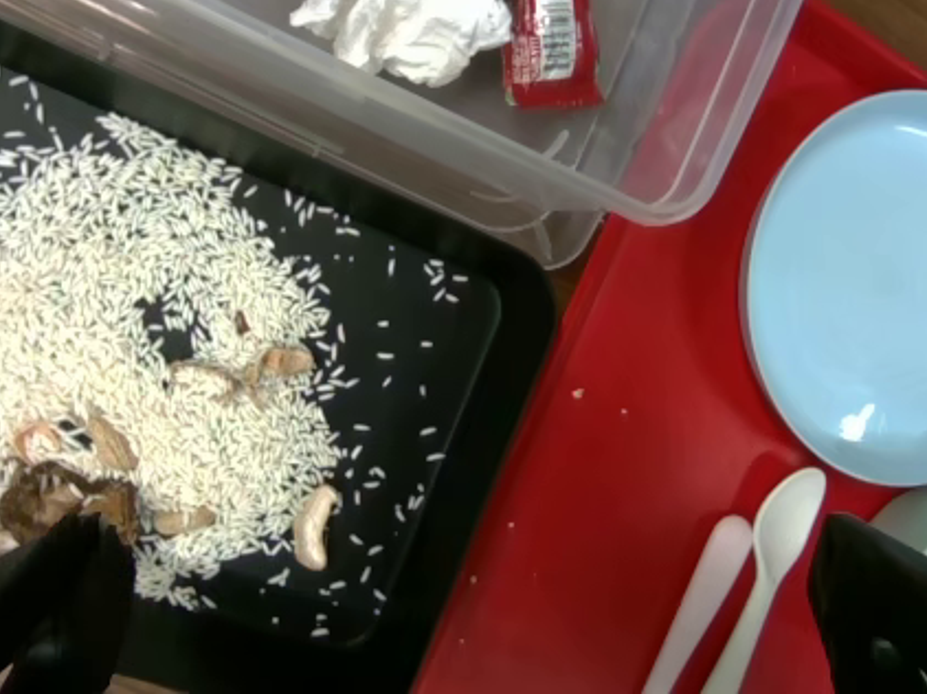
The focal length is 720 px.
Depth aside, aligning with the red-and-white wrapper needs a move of 3.1 cm right and 3.8 cm up.
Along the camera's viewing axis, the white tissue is 26.0 cm out.
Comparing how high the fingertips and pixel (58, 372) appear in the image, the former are lower.
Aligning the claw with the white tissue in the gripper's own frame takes 2.2 cm left and 5.3 cm up.
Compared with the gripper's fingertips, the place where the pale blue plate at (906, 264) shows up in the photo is higher.
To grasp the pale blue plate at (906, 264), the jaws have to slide right.
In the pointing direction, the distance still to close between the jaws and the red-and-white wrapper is 22.3 cm.
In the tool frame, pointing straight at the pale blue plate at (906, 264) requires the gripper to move down.
